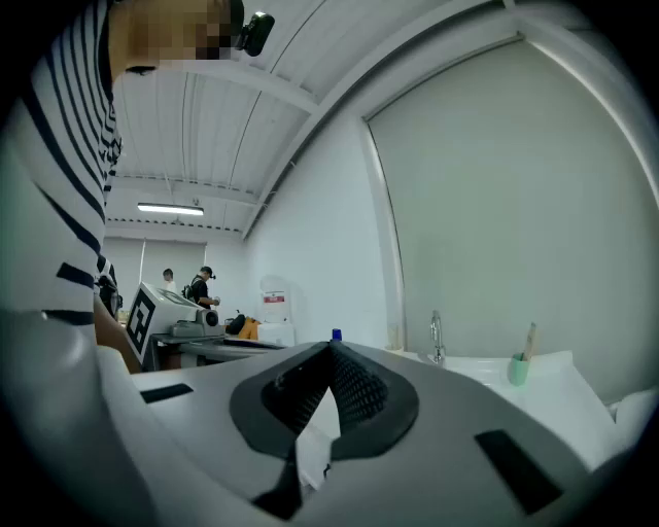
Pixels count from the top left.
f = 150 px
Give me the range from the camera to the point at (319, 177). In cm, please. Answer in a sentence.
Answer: The z-distance from the camera to the point at (319, 177) is 126 cm.
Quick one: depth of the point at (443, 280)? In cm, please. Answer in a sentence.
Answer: Along the camera's viewing axis, the point at (443, 280) is 64 cm out.
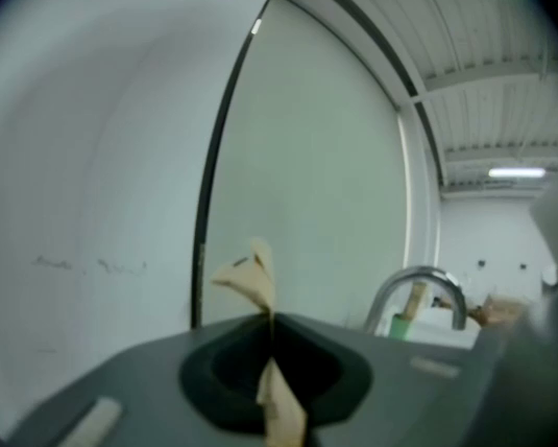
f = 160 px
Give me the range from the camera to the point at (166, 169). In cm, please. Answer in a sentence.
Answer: The z-distance from the camera to the point at (166, 169) is 21 cm.
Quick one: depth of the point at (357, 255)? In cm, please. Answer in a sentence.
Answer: Along the camera's viewing axis, the point at (357, 255) is 57 cm out.
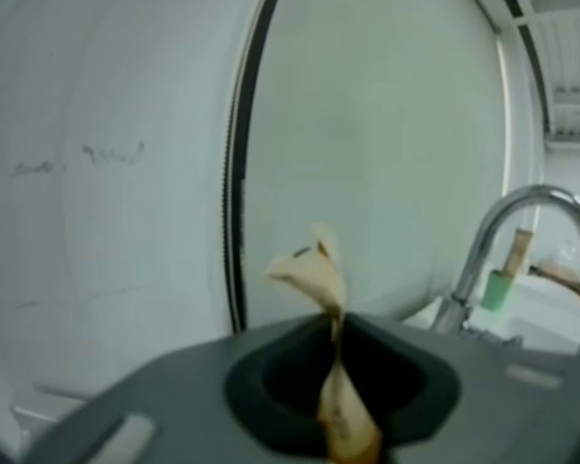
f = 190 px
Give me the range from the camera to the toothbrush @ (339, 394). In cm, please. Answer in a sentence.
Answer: The z-distance from the camera to the toothbrush @ (339, 394) is 10 cm.
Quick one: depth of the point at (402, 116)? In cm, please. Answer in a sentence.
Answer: Along the camera's viewing axis, the point at (402, 116) is 31 cm out.
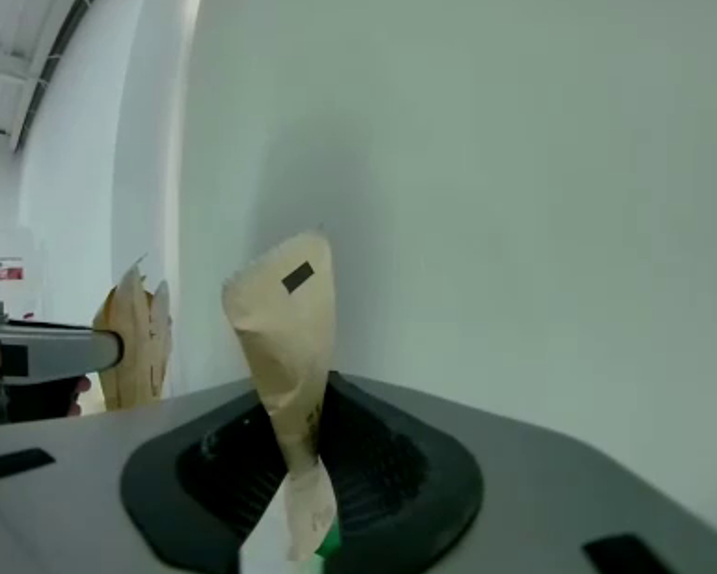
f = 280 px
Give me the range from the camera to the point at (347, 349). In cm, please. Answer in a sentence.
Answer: The z-distance from the camera to the point at (347, 349) is 44 cm.
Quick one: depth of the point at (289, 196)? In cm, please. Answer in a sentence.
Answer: Along the camera's viewing axis, the point at (289, 196) is 44 cm out.
